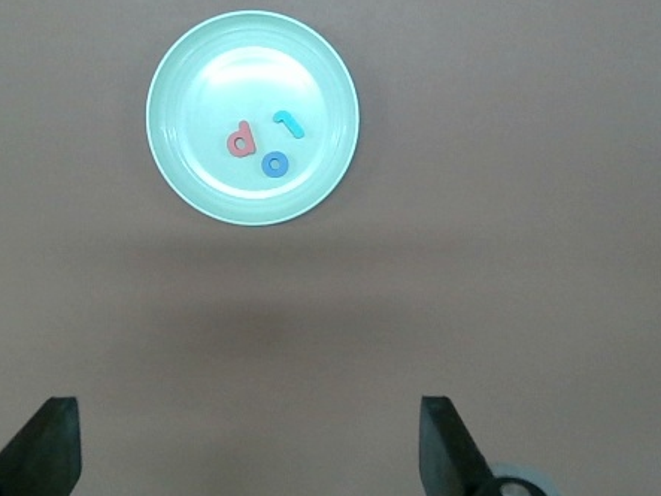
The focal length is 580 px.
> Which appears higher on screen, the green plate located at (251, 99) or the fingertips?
the green plate located at (251, 99)
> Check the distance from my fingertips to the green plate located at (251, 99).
42 cm
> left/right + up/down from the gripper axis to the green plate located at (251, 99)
3 cm to the left; 12 cm up
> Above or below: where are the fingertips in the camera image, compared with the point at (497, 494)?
above
